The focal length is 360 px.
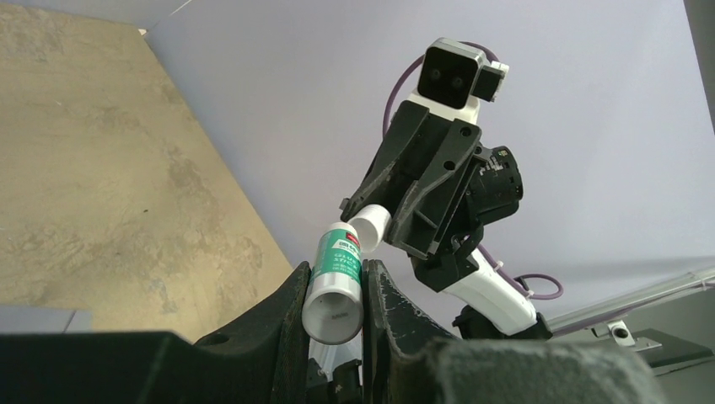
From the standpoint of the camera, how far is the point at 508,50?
0.703 metres

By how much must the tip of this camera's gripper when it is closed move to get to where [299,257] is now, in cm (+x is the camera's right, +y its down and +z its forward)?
(-14.9, 10.5, 75.0)

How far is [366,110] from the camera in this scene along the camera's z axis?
0.774 metres

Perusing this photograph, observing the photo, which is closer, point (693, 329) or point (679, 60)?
point (679, 60)

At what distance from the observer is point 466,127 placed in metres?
0.256

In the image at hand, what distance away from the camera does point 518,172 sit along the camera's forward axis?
0.333 meters

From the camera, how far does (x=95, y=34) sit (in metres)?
0.609

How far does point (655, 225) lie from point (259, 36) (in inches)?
37.13

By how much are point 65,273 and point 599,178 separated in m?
0.922

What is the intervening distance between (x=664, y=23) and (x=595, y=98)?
0.160m

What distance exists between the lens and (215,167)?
2.515 feet

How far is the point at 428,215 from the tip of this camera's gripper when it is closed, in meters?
0.110

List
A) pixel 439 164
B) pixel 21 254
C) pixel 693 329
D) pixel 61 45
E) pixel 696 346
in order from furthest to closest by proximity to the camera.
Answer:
1. pixel 693 329
2. pixel 696 346
3. pixel 61 45
4. pixel 21 254
5. pixel 439 164

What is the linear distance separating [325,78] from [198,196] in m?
0.350

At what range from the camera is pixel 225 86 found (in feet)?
2.594

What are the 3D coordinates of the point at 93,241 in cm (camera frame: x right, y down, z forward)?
(-34.1, 4.5, 45.2)

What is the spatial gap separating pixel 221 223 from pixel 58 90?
32.1 centimetres

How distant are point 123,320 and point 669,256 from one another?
3.435ft

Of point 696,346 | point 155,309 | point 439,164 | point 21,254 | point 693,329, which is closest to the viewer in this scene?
point 439,164

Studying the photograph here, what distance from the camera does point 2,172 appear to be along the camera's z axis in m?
0.393

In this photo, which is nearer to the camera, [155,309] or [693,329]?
[155,309]

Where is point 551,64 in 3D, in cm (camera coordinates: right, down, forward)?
(36.9, -27.6, 70.2)

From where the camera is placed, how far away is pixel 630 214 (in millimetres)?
780

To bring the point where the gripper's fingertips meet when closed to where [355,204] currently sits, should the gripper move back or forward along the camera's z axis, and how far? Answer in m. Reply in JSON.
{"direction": "forward", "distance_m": 0.056}

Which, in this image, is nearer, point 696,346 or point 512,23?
point 512,23

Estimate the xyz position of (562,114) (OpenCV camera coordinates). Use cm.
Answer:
(40.6, -18.4, 73.0)

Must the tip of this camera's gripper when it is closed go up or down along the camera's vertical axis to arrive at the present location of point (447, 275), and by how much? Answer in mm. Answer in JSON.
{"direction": "down", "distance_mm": 50}
